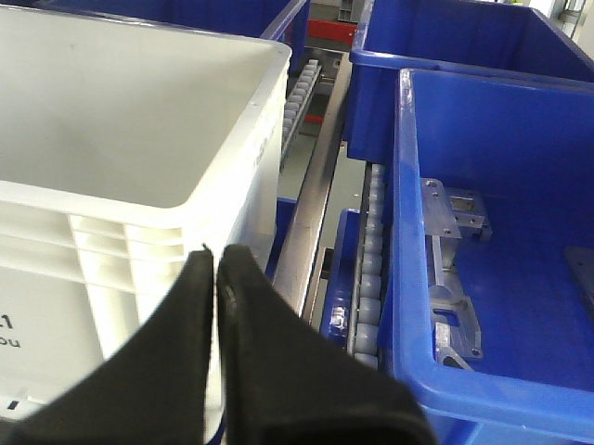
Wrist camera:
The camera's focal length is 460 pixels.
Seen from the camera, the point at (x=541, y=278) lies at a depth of 49.7 cm.
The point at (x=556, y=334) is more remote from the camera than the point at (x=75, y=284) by 20.3 cm.
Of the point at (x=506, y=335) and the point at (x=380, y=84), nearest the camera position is the point at (x=506, y=335).
